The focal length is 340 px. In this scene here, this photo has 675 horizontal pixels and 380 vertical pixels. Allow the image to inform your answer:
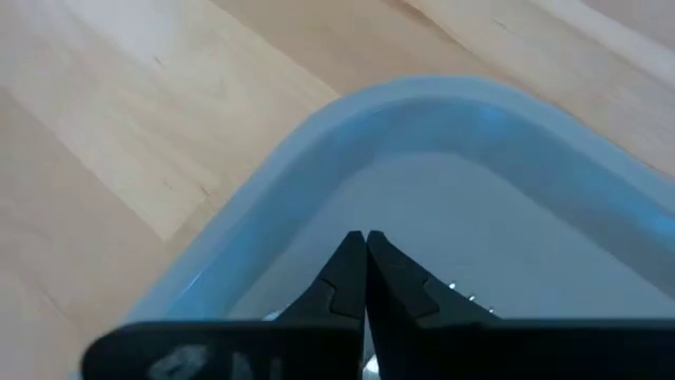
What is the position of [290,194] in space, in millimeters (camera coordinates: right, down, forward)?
(-17, 2, 128)

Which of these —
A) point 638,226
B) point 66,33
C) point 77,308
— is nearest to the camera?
point 638,226

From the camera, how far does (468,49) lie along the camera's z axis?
0.461 ft

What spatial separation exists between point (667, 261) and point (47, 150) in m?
0.246

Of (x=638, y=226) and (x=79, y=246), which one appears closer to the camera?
(x=638, y=226)

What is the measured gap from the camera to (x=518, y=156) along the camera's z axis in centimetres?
12.4

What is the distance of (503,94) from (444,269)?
0.233 feet

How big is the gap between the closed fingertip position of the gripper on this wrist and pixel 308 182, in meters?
0.036

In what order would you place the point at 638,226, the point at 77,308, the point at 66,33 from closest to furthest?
the point at 638,226 → the point at 77,308 → the point at 66,33

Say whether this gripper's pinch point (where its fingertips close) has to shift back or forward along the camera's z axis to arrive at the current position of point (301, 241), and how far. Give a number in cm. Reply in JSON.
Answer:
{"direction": "forward", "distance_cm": 2.1}

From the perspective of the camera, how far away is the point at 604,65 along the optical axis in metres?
0.133

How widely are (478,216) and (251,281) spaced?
8.6 cm

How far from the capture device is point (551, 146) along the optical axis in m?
0.122

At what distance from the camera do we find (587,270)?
116 millimetres

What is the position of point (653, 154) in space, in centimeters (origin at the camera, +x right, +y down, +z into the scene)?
(11.6, -1.3, 12.4)

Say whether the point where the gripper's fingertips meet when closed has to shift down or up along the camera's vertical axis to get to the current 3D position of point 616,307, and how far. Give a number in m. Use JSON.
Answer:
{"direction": "down", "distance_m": 0.021}

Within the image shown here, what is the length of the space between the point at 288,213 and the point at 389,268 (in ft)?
0.195

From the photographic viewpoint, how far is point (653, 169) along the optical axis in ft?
0.403

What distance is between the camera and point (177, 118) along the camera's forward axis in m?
0.149

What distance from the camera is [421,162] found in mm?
130

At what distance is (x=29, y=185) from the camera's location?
150 millimetres

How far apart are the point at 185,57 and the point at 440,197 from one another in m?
0.128

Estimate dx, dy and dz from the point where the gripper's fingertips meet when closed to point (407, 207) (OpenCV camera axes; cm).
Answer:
(1.6, -1.2, 1.9)

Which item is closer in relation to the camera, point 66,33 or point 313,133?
point 313,133

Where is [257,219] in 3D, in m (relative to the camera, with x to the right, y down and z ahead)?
(-0.029, 0.010, 0.123)
